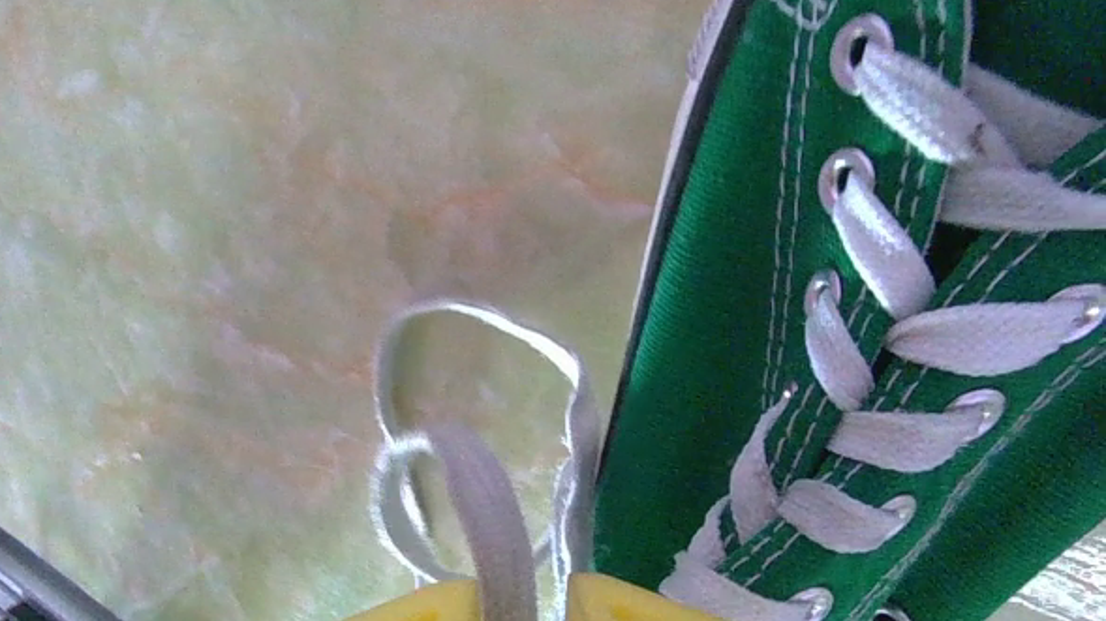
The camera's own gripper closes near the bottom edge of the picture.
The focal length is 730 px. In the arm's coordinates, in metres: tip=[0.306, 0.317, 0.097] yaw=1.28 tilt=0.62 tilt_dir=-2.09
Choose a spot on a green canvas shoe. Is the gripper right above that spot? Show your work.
Green canvas shoe: pixel (857, 438)
Where the gripper would land: (529, 606)
Offset right in the image ~ 0.032 m
Offset up in the image ~ 0.020 m
Image right, in the arm's axes = (cos(yaw), sin(yaw)) = (cos(1.28), sin(1.28)) = (0.287, 0.958)
Image up, in the arm's axes = (-sin(yaw), cos(yaw)) = (-0.958, 0.287)
Move = offset right * image right + offset up * image up = 0.032 * (0.287, 0.958) + 0.020 * (-0.958, 0.287) = (-0.010, 0.036) m
New position = tip + move = (0.306, 0.317) + (-0.010, 0.036) = (0.296, 0.353) m
Distance to move = sqrt((-0.010)**2 + 0.036**2) = 0.037 m
Lined up (within 0.02 m)? 0.037 >= 0.02, so no
